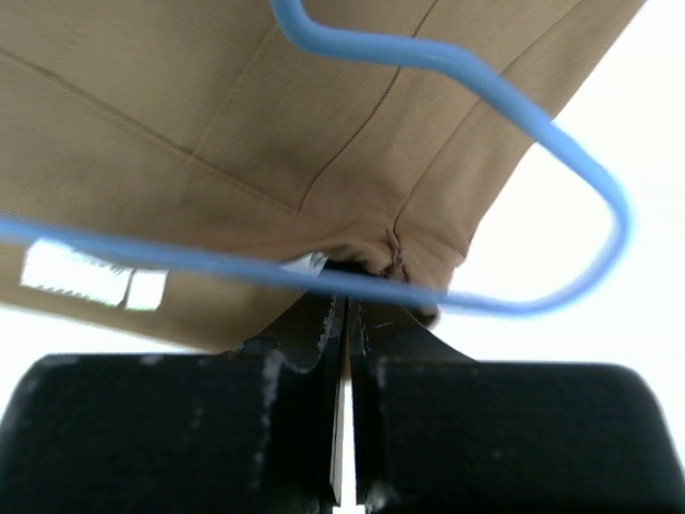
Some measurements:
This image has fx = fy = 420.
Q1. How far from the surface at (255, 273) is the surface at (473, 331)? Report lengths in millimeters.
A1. 122 mm

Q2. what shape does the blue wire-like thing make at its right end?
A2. a rounded bend

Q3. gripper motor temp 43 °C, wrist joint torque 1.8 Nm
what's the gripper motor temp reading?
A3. 43 °C

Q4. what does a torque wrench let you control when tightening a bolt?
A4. the tightening torque

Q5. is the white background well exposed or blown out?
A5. blown out

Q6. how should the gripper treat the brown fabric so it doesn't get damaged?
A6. grip gently, don't yank

